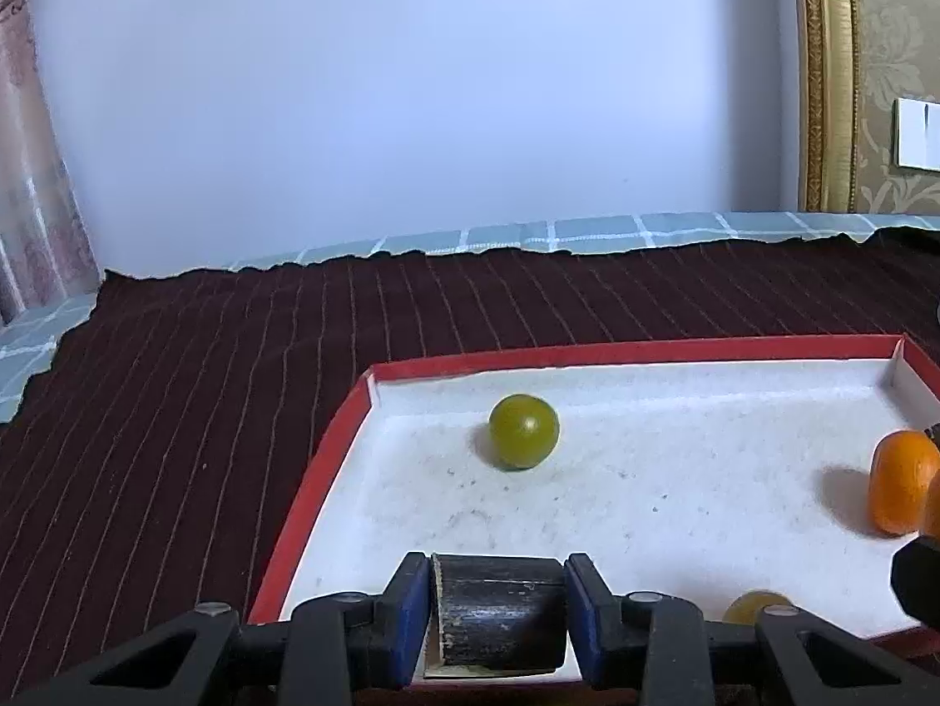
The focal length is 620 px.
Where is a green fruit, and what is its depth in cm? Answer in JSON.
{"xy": [523, 422], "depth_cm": 28.5}
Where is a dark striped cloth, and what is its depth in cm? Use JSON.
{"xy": [139, 482], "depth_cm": 32.2}
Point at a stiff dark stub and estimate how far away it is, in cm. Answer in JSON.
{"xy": [500, 621], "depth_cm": 13.2}
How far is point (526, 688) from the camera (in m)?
0.171
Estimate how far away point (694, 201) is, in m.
0.805
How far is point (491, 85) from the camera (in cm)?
75.2
